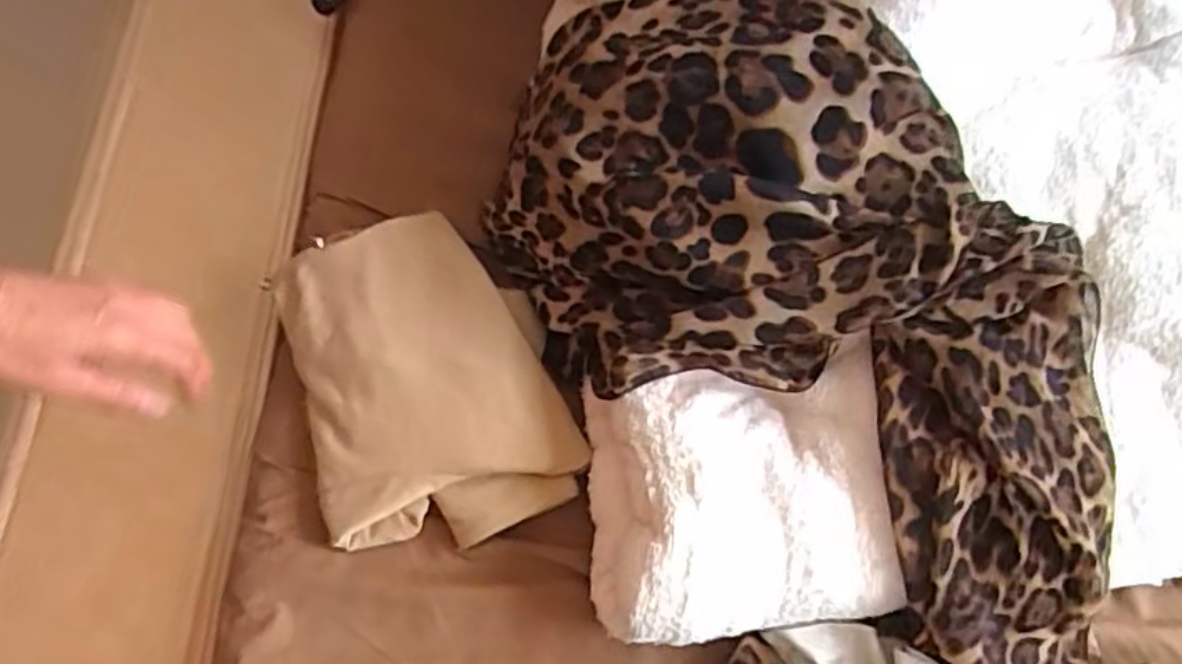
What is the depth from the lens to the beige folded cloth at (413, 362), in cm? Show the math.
Edge pixels: (364, 229), (477, 545)
Real span parallel to the image plane ≈ 24.6 cm
Span in pixels = √((477 − 364)² + (545 − 229)²) = 336 px
Focal length ≈ 840 px
Distance from the camera = focal length × real span / span in pixels = 840 × 24.6 / 336 = 61.5 cm
